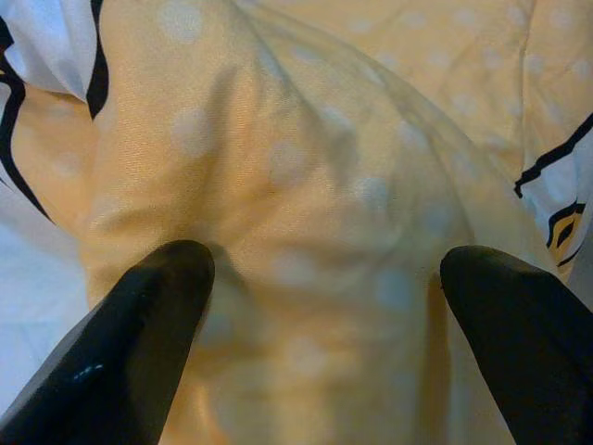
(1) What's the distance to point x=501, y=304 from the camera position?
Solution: Point x=501, y=304 sits about 7.8 cm away.
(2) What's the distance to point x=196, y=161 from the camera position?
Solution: Point x=196, y=161 sits about 9.3 cm away.
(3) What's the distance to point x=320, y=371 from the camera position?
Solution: Point x=320, y=371 sits about 10.5 cm away.
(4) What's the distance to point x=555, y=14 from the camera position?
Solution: Point x=555, y=14 sits about 19.6 cm away.
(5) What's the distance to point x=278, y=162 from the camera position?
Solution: Point x=278, y=162 sits about 9.8 cm away.
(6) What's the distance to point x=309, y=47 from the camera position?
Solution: Point x=309, y=47 sits about 12.2 cm away.
